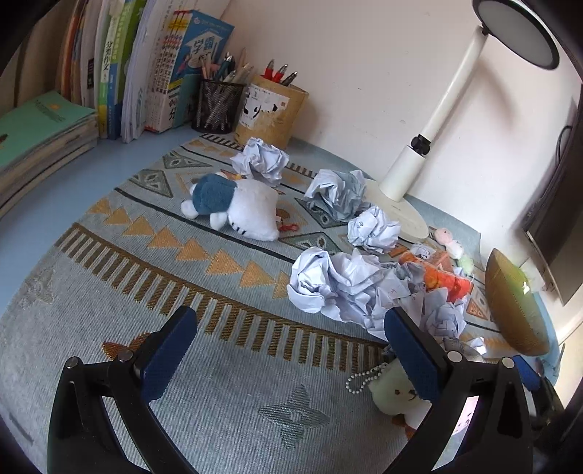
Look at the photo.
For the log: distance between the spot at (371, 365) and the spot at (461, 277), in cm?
It's about 11.9 cm.
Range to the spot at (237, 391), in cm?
Its depth is about 10.4 cm.
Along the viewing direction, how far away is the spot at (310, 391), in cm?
The spot at (310, 391) sits about 11.8 cm away.
